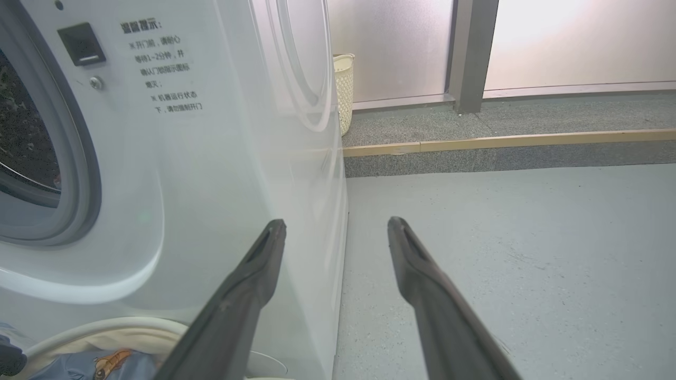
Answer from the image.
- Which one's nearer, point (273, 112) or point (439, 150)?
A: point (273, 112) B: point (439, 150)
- A
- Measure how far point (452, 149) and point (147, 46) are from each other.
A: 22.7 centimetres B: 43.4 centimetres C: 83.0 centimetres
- C
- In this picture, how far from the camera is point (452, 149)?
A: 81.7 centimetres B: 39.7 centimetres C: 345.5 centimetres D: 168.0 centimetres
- A
